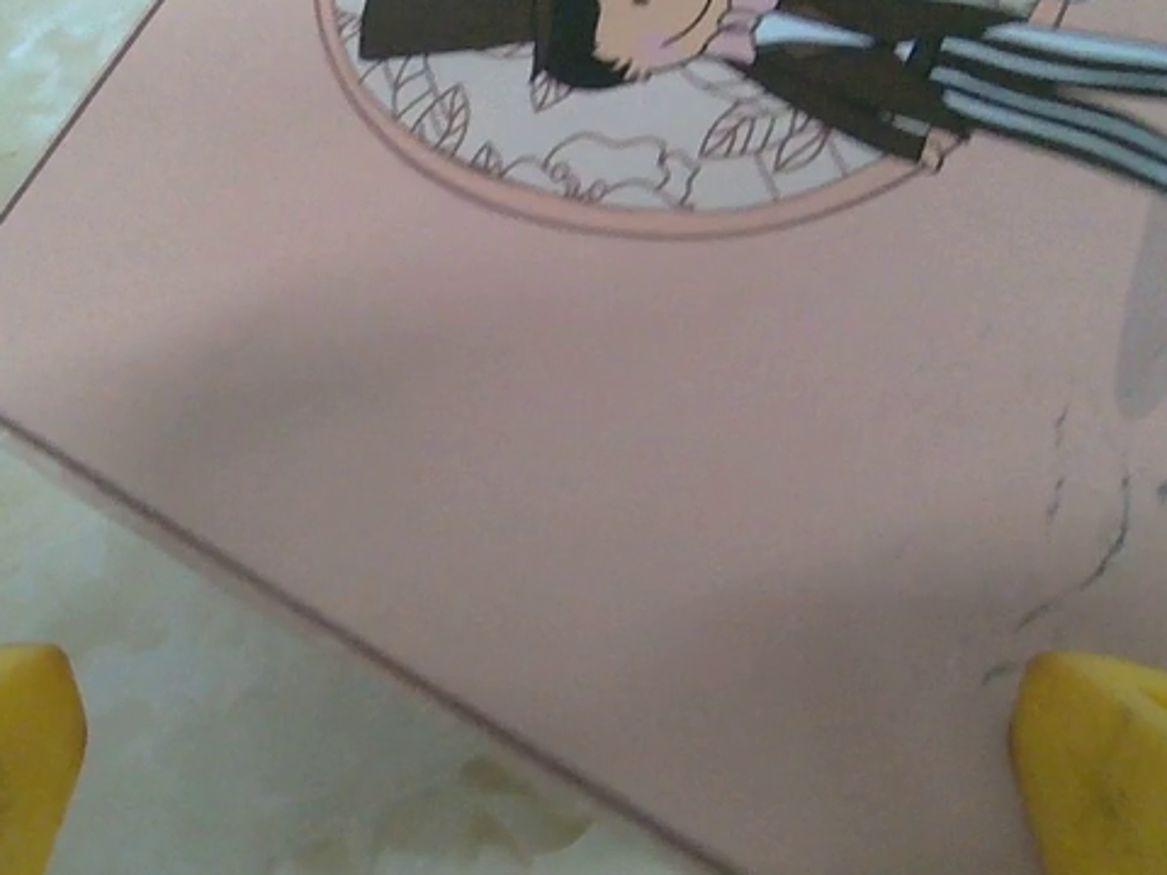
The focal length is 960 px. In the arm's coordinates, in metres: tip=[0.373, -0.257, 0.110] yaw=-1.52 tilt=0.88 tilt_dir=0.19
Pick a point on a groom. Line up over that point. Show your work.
Groom: at (900, 57)
Going straight down, the gripper lands at: (629, 733)
Gap right in the image ≈ 0.045 m
Gap up in the image ≈ 0.075 m
Image right, in the arm's axes = (cos(yaw), sin(yaw)) = (cos(-1.52), sin(-1.52)) = (0.051, -0.999)
Image up, in the arm's axes = (-sin(yaw), cos(yaw)) = (0.999, 0.051)
Move = gap right × image right + gap up × image up = 0.045 × (0.051, -0.999) + 0.075 × (0.999, 0.051) = (0.077, -0.041) m
Target = tip + move = (0.373, -0.257) + (0.077, -0.041) = (0.450, -0.298) m
Distance to move = √(0.077² + (-0.041)²) = 0.087 m
Lined up before the move (within 0.02 m)? 0.087 ≥ 0.02, so no
